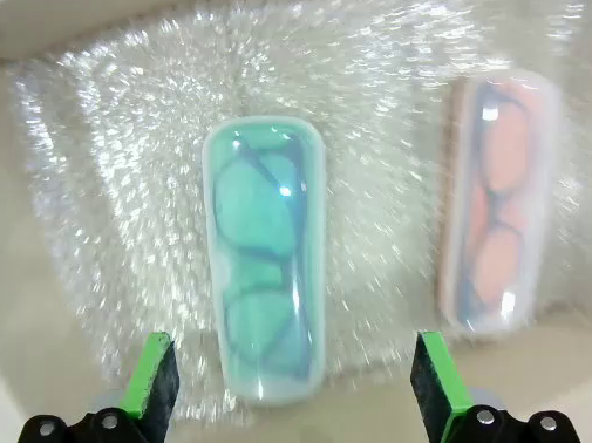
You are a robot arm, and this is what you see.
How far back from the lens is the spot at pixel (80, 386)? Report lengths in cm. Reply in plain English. I'd say 20.4 centimeters.
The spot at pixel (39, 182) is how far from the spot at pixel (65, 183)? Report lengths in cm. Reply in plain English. Around 1.6 centimeters, point to point.
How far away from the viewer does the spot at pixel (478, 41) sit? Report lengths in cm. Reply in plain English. That's 21.3 centimeters.
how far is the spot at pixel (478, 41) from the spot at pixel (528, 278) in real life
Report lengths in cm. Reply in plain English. They're about 14.8 centimeters apart.
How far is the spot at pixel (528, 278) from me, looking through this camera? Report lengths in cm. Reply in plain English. Looks like 23.4 centimeters.
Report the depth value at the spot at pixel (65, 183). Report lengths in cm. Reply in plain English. The depth is 21.7 centimeters.
